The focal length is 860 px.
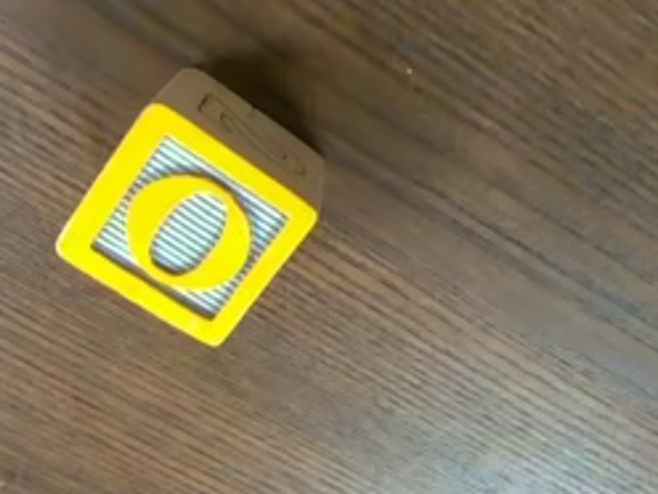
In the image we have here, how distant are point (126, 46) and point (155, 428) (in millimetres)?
79

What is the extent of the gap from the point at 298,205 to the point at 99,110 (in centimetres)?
4.9

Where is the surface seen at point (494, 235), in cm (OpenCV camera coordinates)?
(3.3, -0.2, 16.6)

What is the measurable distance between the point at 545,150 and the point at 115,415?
10.3cm

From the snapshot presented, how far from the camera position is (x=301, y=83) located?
157 millimetres

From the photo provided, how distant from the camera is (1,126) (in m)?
0.162

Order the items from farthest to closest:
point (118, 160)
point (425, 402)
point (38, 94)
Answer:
point (425, 402) > point (38, 94) > point (118, 160)

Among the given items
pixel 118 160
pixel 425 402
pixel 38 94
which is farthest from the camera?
pixel 425 402

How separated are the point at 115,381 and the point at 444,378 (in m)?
0.067

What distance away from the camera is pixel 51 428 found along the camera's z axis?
186mm

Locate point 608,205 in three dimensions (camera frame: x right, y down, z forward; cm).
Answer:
(5.5, -0.8, 16.3)

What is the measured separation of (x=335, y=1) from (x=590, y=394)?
0.096 metres

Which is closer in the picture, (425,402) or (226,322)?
(226,322)

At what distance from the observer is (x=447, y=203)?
164mm

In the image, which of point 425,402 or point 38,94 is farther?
point 425,402

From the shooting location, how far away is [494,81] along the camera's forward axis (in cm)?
15.5

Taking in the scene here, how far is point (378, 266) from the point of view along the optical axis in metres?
0.170

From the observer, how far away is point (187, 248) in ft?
0.451

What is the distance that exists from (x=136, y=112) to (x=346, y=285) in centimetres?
5.1

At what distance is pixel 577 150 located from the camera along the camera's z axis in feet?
0.524

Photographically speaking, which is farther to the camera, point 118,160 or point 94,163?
point 94,163

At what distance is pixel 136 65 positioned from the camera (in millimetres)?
157

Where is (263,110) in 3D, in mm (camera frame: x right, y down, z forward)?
(-11, -25, 159)
